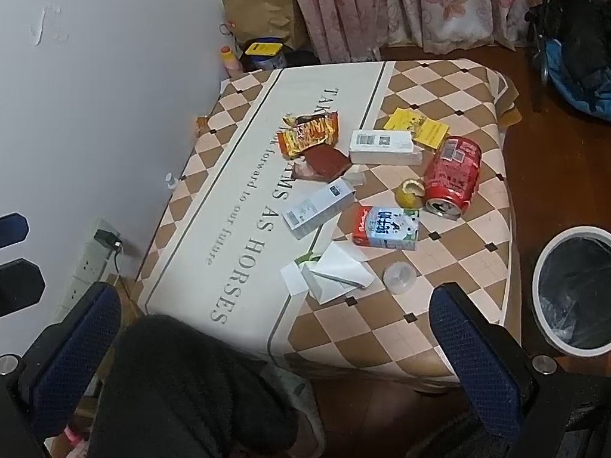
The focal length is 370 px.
(1) If you covered the half of the photo that doesn't show the part of the checked cloth near <398, 336>, which half would stay visible, left or right?
Solution: Right.
(2) To centre the checked cloth near <398, 336> by trimming the frame, which side should I trim, right or left?
Solution: Left.
